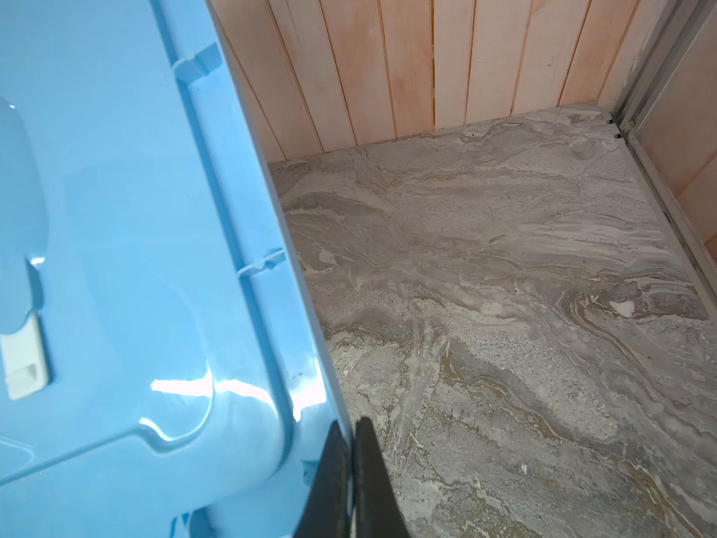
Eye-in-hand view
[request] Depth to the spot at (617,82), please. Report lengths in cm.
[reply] The camera is 44.9 centimetres from the spot at (617,82).
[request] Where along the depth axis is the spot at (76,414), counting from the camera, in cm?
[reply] Maybe 11.0 centimetres.
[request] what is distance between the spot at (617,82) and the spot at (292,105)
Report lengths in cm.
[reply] Roughly 49.2 centimetres in a straight line.
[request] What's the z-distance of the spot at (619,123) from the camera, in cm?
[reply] It's about 46.6 centimetres away.
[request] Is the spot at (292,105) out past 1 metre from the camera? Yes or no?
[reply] no
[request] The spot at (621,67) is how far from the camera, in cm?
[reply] Roughly 43.2 centimetres.
